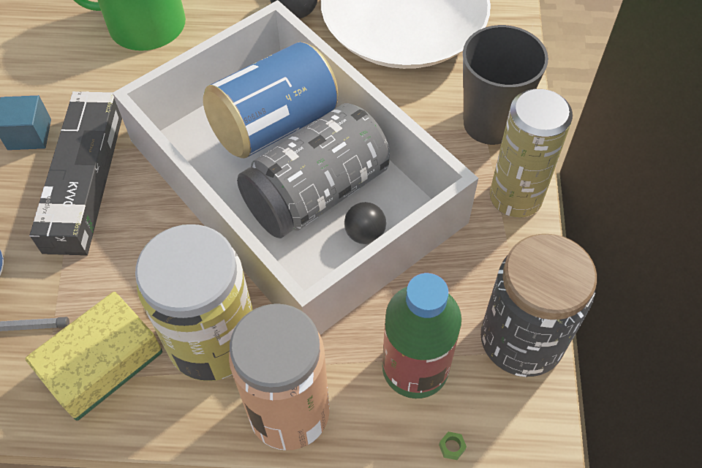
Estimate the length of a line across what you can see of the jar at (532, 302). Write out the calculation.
True size ≈ 7.2 cm
Endpoints: (494, 283), (579, 326)
Size in the image = √((579 − 494)² + (326 − 283)²) = 95 px
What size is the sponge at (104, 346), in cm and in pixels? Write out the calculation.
True size ≈ 9.1 cm
Endpoints: (49, 390), (139, 319)
Size in the image = √((139 − 49)² + (390 − 319)²) = 115 px
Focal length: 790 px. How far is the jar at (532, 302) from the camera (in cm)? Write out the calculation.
Distance from the camera = focal length × true size / size in the image = 790 × 7.2 / 95 = 59.9 cm
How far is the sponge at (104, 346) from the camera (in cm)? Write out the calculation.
Distance from the camera = focal length × true size / size in the image = 790 × 9.1 / 115 = 62.5 cm
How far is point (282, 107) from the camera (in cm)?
71.8
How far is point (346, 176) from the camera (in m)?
0.730
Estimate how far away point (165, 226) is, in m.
0.773
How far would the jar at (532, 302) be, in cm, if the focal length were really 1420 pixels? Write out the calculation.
Distance from the camera = focal length × true size / size in the image = 1420 × 7.2 / 95 = 107.6 cm
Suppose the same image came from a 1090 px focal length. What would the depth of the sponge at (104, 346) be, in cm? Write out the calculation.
Distance from the camera = focal length × true size / size in the image = 1090 × 9.1 / 115 = 86.3 cm
